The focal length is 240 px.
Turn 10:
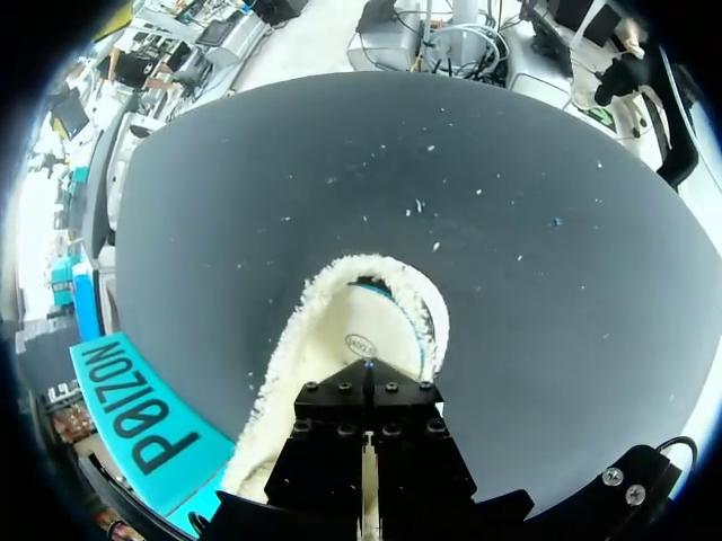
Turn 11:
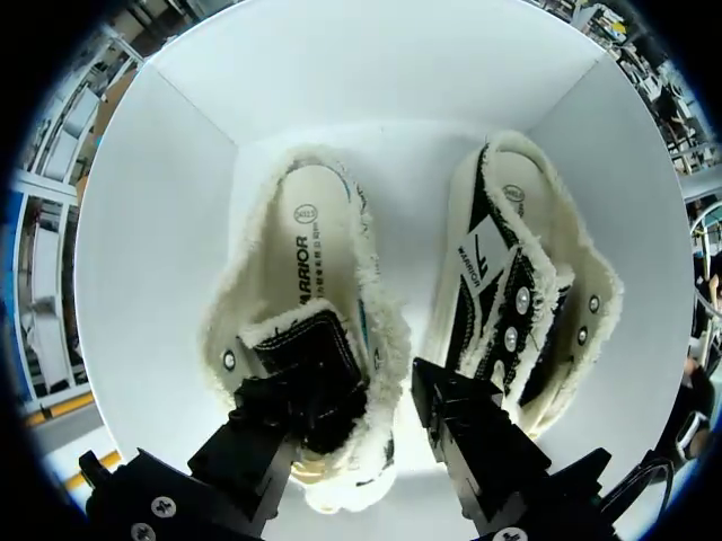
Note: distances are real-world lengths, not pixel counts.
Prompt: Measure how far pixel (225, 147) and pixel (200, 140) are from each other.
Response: 3.7 cm

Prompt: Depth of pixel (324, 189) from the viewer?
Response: 13.1 cm

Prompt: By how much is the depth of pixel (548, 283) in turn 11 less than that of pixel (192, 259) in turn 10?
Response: 10.7 cm

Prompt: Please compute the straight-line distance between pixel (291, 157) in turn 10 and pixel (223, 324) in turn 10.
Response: 14.6 cm

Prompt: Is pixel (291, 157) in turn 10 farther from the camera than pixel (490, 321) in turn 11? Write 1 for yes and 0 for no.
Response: 1

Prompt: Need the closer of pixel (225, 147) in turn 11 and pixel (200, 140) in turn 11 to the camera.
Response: Pixel (200, 140) in turn 11

